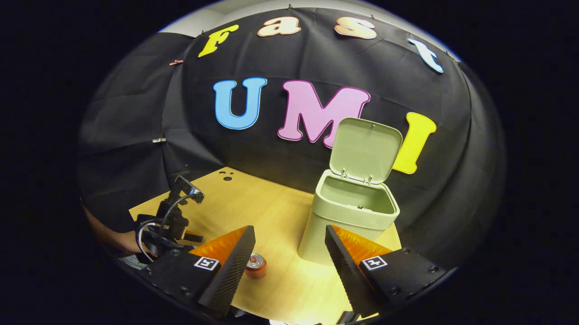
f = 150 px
Input: So how far away from us is the point at 219,139 in this picture?
Output: 78.9 cm
Input: How far back from the lens is the point at 239,164?
Output: 85.6 cm
Input: How far is the point at 372,129 from where the picture was taken?
Output: 32.6 cm
Input: Can you tell how far the point at 352,98 is from the camera?
Output: 45.2 cm
